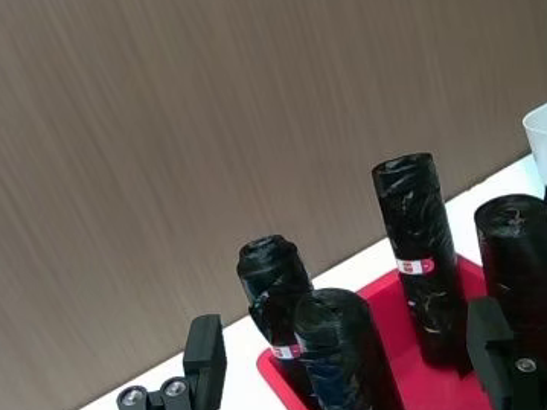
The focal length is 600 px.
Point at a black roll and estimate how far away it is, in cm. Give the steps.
Location: (407, 183)
Edge pixels: (400, 270), (456, 256)
Size in the image = sqrt((456 - 400)^2 + (270 - 256)^2) = 58 px
Physical size: about 4.3 cm
Distance from the camera = focal length * physical size / size in the image = 600 * 4.3 / 58 = 44.5 cm
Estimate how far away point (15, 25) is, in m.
0.468
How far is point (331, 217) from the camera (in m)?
0.629
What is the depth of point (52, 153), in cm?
49.5
